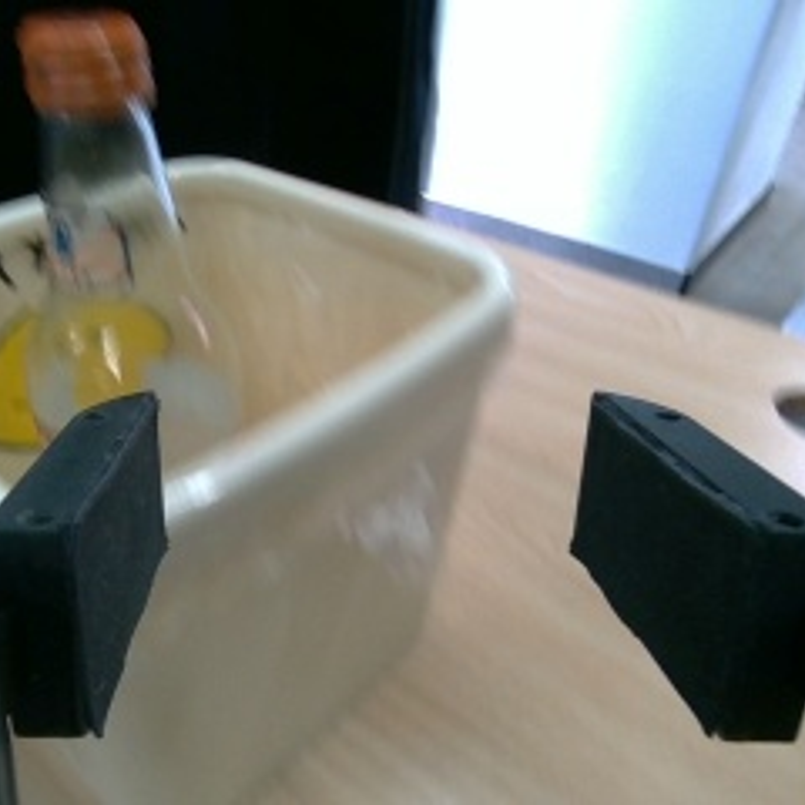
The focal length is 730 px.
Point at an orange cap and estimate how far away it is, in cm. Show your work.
Pixel: (85, 45)
Edge pixels: (25, 63), (149, 63)
Apparent span = 149 − 25 = 124 px
Real span ≈ 2.8 cm
Distance from the camera = focal length × real span / apparent span = 730 × 2.8 / 124 = 16.5 cm
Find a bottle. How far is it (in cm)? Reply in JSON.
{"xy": [129, 333], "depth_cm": 19.5}
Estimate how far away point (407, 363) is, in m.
0.17
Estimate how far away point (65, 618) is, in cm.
6.8
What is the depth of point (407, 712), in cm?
25.6
